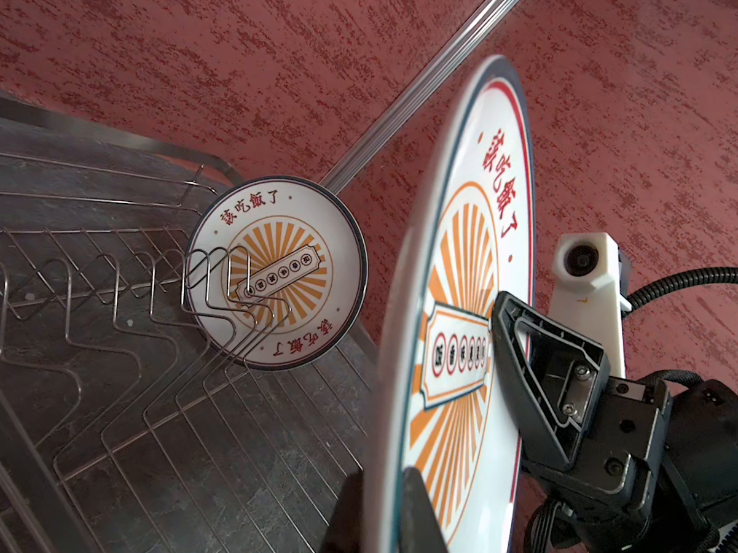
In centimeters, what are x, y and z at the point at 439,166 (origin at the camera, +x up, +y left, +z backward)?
(2.1, -1.5, -8.4)

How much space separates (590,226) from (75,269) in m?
0.704

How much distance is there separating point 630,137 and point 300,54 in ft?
1.809

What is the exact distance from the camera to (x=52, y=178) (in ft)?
1.333

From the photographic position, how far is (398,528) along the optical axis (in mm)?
70

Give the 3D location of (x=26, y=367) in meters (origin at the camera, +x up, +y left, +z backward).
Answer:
(-0.054, 0.221, -0.279)

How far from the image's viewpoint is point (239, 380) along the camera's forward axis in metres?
0.421

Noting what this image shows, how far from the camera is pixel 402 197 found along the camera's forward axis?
843 mm

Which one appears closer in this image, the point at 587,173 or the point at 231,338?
the point at 231,338

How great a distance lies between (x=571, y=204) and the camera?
0.698 meters

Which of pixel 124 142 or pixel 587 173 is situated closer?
pixel 124 142

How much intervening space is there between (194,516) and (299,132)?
1.994 ft

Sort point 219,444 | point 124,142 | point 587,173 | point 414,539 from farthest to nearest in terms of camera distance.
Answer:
point 587,173, point 124,142, point 219,444, point 414,539

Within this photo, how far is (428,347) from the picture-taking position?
0.122 meters

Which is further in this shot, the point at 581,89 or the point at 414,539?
the point at 581,89

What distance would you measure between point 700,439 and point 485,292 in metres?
0.180

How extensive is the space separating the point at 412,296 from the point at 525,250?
0.474 ft

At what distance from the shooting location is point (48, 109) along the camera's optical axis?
0.496 m

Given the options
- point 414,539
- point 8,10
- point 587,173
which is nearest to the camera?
point 414,539

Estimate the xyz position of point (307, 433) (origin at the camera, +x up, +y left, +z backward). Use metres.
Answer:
(-0.153, 0.063, -0.447)

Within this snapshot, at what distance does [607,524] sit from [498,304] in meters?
0.146

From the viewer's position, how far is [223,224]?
419 millimetres

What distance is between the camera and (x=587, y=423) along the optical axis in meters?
0.206
